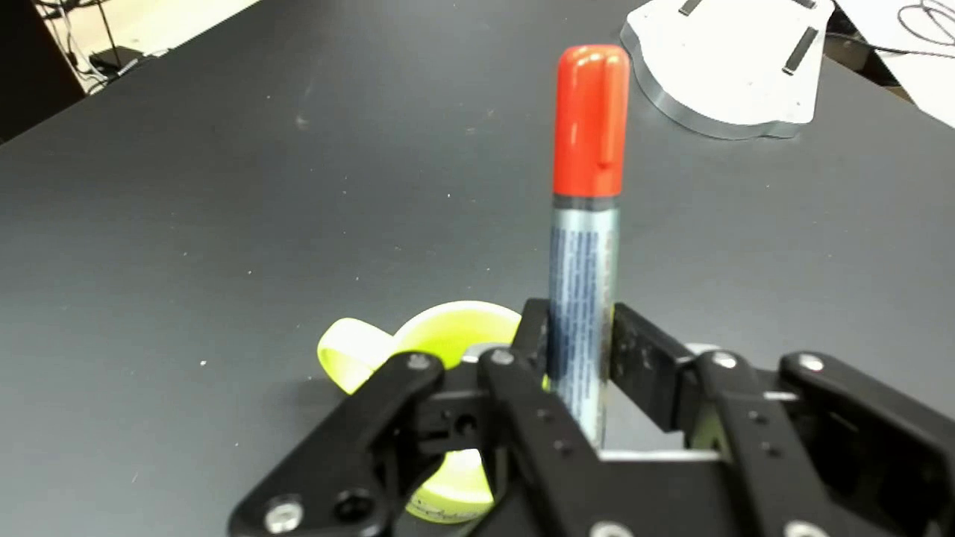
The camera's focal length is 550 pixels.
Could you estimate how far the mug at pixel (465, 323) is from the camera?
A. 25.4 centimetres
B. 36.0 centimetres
A.
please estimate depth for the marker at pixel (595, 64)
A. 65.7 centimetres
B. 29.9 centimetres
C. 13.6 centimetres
C.
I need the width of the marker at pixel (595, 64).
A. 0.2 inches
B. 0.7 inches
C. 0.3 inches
B.
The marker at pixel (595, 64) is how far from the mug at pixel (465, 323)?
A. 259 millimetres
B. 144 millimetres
B.
